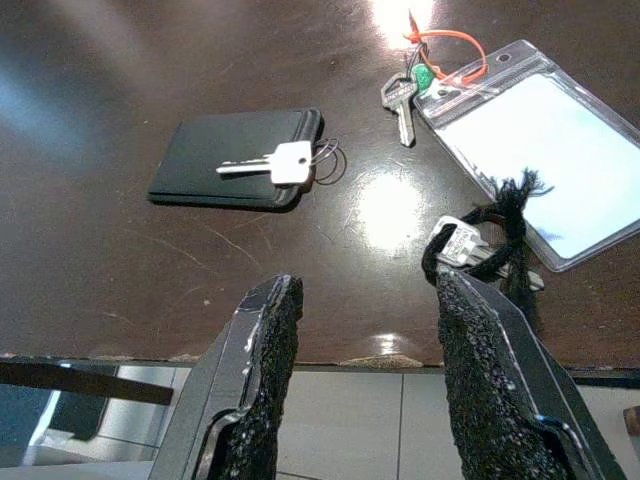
**Which is more close to camera, the surface at (119, 114) or the surface at (449, 24)?**
surface at (449, 24)

**i need the depth for the surface at (274, 465)
Give it in cm. Digits only.**
8.1

**What's the camera's distance to the surface at (568, 454)? Give it in cm. Digits only.**
6.0

